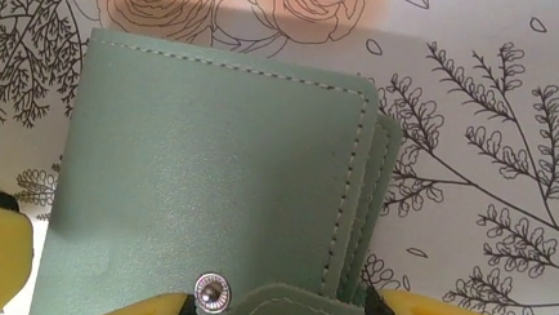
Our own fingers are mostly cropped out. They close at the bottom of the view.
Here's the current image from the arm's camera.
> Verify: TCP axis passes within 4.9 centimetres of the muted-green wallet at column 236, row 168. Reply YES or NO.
YES
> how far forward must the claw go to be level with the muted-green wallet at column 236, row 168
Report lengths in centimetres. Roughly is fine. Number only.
2
